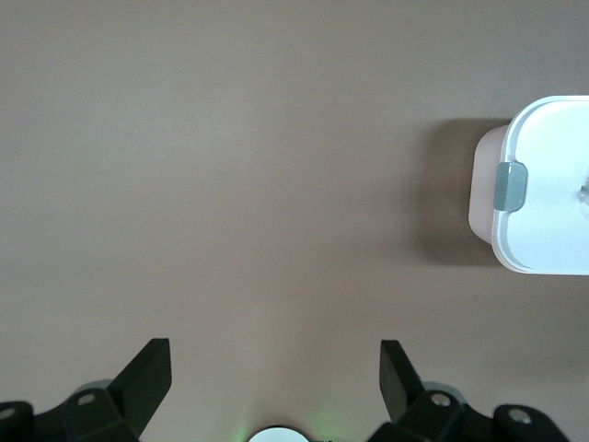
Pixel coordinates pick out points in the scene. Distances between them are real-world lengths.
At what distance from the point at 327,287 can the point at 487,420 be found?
56.0 cm

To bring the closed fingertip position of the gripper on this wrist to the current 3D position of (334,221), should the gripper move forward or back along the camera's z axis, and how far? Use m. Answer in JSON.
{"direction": "forward", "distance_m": 0.471}

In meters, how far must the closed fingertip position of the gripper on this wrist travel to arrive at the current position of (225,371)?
0.59

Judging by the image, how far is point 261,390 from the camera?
699 mm

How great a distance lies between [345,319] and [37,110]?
65.2 cm

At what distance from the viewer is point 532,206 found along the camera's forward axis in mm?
477

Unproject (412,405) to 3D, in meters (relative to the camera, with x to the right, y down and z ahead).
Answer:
(0.034, 0.053, 0.105)

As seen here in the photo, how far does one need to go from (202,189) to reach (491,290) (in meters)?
0.56

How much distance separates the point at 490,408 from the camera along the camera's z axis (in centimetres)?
70.6

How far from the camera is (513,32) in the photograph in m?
0.58

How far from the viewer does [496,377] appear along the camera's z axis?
69.3 cm

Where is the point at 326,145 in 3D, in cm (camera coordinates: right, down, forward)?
(4.9, -13.5, 61.0)

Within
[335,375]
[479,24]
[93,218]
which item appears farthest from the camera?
[335,375]

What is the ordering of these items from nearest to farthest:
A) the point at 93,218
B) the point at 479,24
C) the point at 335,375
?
the point at 479,24 → the point at 93,218 → the point at 335,375

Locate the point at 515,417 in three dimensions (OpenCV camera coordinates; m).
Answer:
(0.058, 0.051, 0.094)

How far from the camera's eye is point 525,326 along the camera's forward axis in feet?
2.21

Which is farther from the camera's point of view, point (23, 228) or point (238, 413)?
point (238, 413)

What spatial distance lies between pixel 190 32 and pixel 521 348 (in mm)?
825

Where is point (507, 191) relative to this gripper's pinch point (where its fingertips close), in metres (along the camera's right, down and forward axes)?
(0.287, -0.106, 0.302)

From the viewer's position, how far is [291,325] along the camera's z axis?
0.67m

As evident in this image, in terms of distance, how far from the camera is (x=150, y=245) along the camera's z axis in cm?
64.4

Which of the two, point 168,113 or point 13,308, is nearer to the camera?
point 168,113

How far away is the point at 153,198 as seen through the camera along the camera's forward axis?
62.8cm

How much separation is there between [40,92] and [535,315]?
38.12 inches

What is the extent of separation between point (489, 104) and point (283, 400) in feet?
2.17

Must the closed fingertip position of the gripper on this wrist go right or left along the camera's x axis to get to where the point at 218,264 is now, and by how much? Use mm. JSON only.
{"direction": "left", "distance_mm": 133}

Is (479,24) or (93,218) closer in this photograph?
(479,24)
